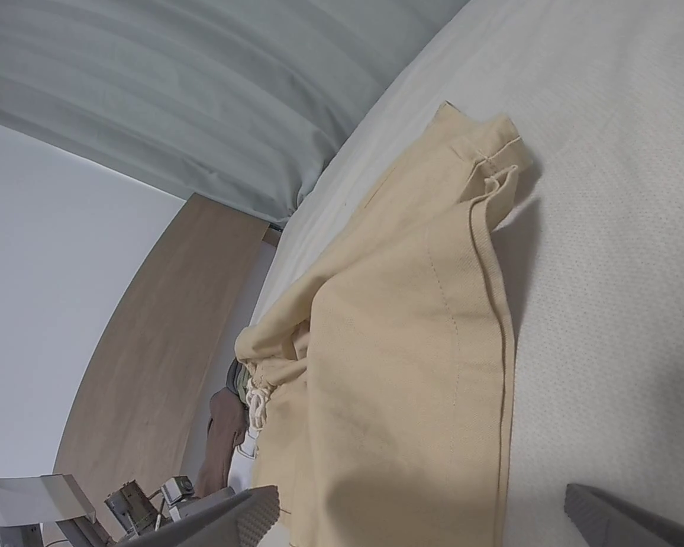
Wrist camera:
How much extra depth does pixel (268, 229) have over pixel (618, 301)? about 143.4 centimetres
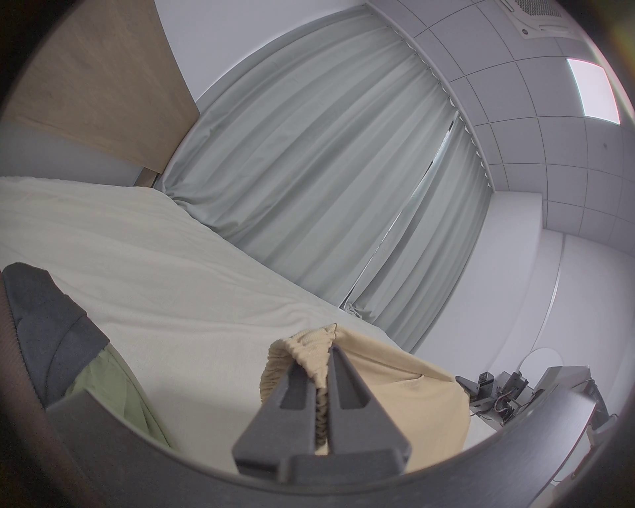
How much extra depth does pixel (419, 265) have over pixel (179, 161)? about 78.4 centimetres
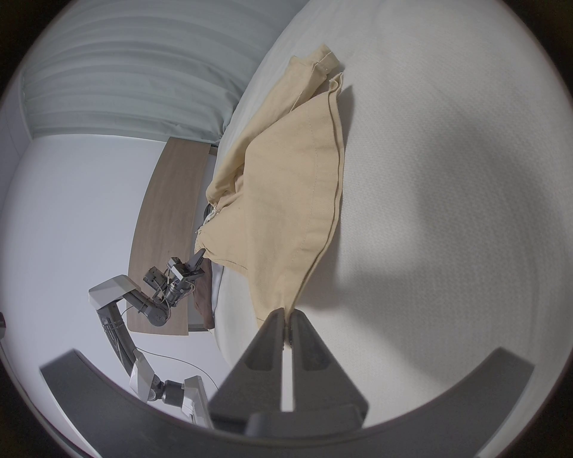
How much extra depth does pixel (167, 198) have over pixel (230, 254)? about 64.3 centimetres
